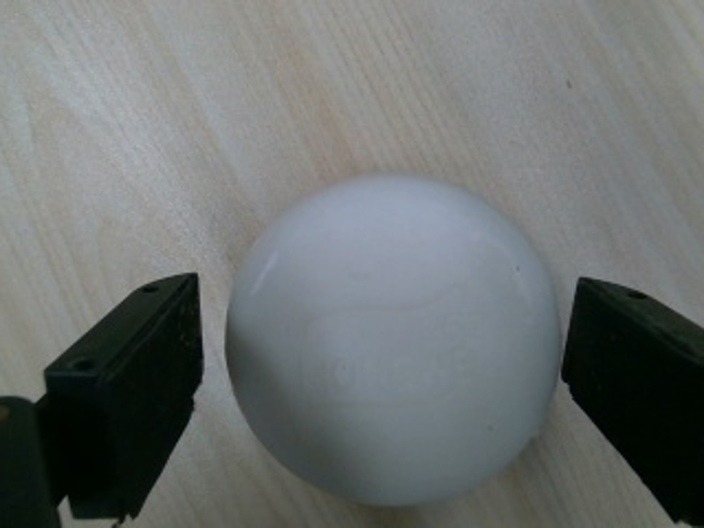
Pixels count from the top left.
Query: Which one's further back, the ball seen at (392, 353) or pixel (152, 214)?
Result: That's pixel (152, 214).
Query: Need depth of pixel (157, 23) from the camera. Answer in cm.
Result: It's 11.8 centimeters away.
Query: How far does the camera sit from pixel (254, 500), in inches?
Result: 5.0 inches, roughly.
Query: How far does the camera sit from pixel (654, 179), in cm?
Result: Maybe 11.8 centimeters.
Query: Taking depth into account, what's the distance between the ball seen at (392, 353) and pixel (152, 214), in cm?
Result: ~7.4 centimeters
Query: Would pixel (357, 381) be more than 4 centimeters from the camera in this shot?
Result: yes
